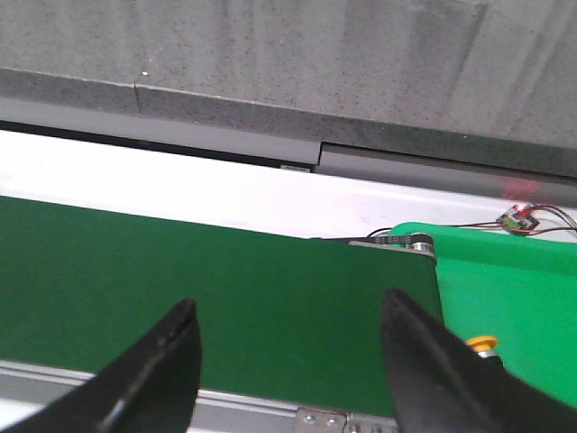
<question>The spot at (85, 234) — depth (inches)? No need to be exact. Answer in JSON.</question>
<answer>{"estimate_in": 15}</answer>
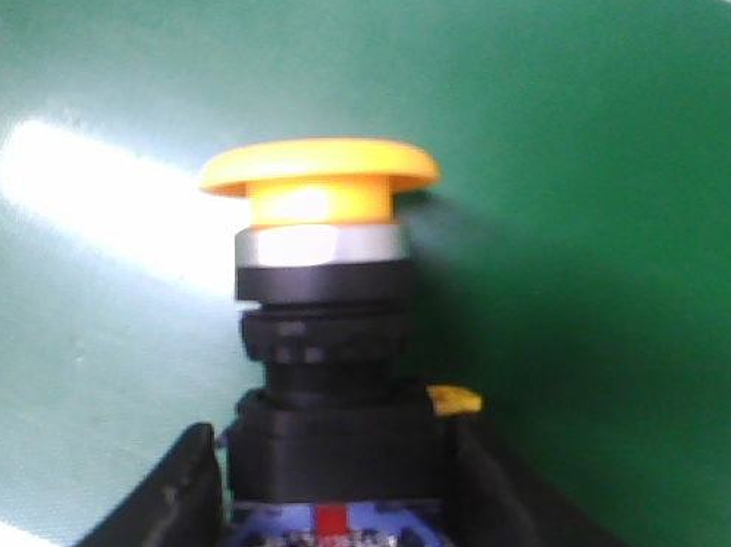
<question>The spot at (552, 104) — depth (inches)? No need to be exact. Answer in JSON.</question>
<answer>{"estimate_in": 6}</answer>
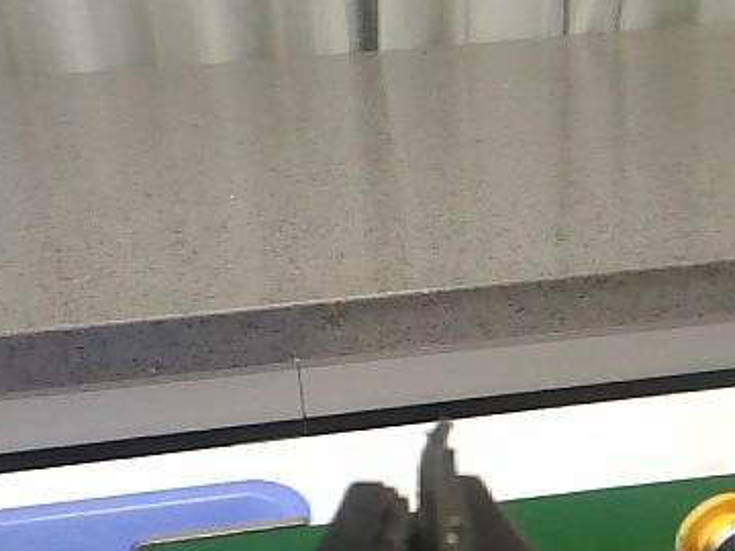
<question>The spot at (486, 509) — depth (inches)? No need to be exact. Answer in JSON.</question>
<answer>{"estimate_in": 4}</answer>
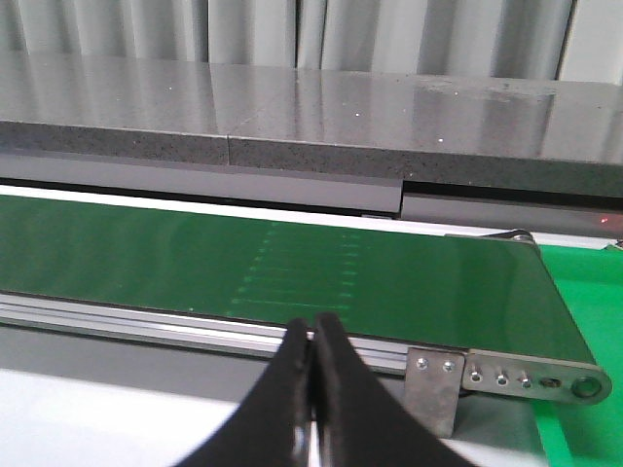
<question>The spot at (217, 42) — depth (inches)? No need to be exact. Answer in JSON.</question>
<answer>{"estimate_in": 49}</answer>
